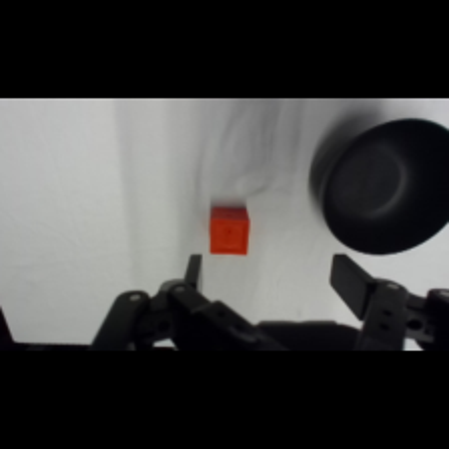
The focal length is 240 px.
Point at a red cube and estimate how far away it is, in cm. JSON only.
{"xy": [229, 227], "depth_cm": 34.0}
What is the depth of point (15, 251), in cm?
42.5
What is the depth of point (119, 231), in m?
0.405
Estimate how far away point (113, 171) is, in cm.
36.9
